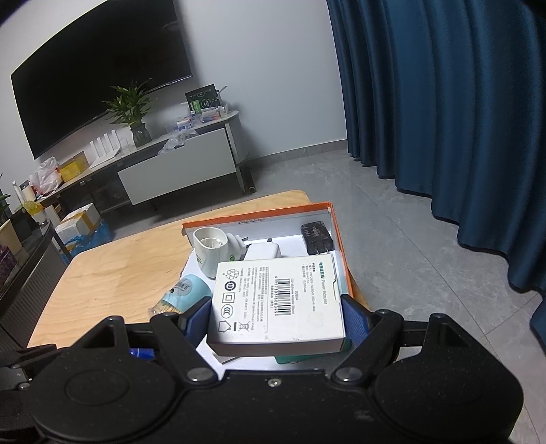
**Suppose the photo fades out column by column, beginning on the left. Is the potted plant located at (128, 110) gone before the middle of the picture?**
yes

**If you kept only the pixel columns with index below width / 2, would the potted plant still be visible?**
yes

